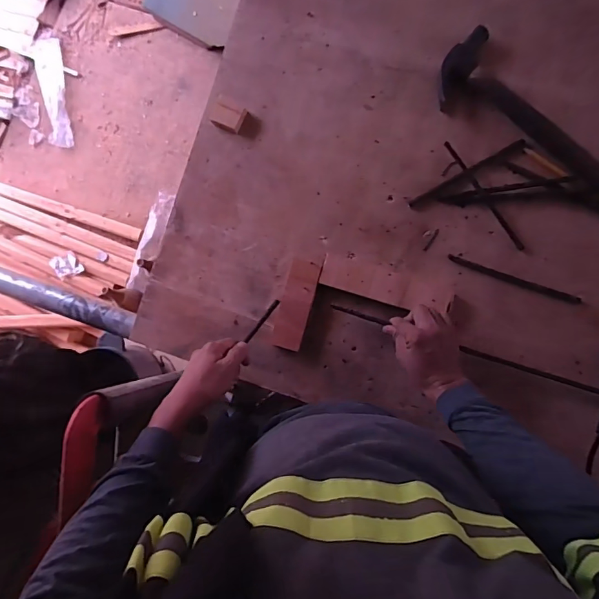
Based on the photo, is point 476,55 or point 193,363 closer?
point 193,363

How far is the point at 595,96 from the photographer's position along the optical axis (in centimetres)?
65.3

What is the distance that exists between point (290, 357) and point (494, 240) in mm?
367

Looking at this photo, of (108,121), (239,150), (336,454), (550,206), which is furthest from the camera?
(108,121)

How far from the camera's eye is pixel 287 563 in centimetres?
24.0

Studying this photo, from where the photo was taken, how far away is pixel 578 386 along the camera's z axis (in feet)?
2.017

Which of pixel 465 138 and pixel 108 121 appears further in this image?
pixel 108 121

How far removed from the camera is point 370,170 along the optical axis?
0.696 meters

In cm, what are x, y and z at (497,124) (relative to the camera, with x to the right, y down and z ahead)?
(30.5, -27.0, 66.3)

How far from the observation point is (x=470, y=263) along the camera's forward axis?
65.7cm

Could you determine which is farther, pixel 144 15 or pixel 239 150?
pixel 144 15

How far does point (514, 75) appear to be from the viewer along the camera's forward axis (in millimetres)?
661

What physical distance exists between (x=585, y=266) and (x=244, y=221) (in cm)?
52.6

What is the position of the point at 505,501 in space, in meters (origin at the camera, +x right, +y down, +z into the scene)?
(0.226, 0.222, 0.472)

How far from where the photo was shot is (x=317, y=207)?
0.707 meters

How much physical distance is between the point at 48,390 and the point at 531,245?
0.897 metres

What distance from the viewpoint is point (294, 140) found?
0.715 m

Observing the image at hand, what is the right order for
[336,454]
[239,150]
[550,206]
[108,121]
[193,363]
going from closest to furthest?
[336,454]
[193,363]
[550,206]
[239,150]
[108,121]

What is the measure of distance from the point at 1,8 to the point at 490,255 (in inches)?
84.59

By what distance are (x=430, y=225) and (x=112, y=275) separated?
47.56 inches

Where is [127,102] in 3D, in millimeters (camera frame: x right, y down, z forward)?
(-649, -741, 1623)

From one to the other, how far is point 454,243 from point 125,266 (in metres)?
1.214

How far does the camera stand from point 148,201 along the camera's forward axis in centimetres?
157.4
